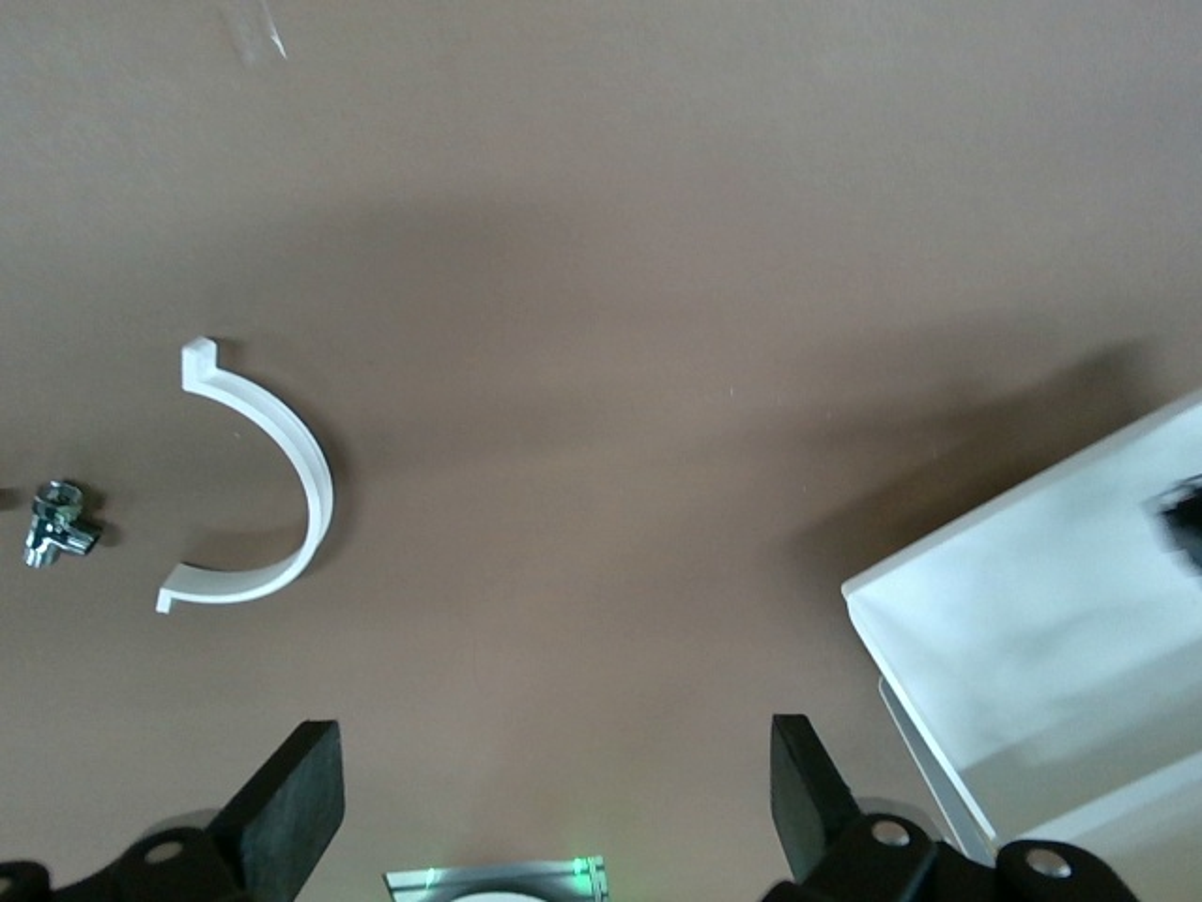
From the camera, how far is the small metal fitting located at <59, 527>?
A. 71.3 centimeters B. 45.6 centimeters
B. 45.6 centimeters
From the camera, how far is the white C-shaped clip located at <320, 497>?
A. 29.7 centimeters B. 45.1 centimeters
B. 45.1 centimeters
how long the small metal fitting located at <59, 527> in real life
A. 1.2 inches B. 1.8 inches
B. 1.8 inches
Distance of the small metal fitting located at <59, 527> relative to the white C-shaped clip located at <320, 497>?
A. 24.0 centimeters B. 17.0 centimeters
B. 17.0 centimeters
